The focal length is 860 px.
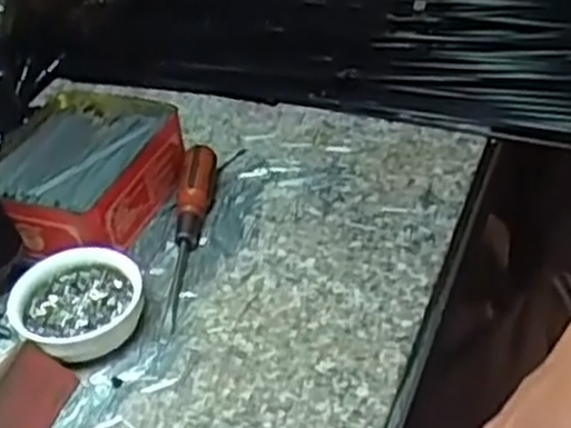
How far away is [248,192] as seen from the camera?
56.7cm

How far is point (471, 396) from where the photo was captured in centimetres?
94.4

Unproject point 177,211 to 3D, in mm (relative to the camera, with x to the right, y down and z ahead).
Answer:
(-69, -1, 546)

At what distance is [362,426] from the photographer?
0.41 meters

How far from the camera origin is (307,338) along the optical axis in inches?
18.16

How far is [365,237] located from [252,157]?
0.390 ft

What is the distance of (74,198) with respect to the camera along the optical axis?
0.52 metres

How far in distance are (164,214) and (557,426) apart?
1.060ft

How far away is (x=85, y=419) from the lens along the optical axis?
42.7 centimetres

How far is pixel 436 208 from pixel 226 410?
7.60 inches

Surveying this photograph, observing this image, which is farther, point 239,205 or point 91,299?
point 239,205

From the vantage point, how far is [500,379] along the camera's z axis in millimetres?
951

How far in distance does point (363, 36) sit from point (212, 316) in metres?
0.28

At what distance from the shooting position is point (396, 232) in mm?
525

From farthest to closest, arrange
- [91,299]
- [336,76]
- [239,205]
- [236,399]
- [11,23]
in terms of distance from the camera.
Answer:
1. [11,23]
2. [336,76]
3. [239,205]
4. [91,299]
5. [236,399]

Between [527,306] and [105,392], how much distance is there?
0.66m

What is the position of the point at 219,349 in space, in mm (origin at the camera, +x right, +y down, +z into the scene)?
(-35, 73, 459)

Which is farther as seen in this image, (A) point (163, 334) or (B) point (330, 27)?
(B) point (330, 27)

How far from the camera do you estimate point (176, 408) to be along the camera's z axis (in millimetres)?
430

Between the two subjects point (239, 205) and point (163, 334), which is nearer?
point (163, 334)

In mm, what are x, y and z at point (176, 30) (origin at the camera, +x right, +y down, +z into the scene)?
(-92, -153, 718)

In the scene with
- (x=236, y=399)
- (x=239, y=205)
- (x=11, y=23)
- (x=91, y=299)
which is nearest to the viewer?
(x=236, y=399)

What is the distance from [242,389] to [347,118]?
0.843ft
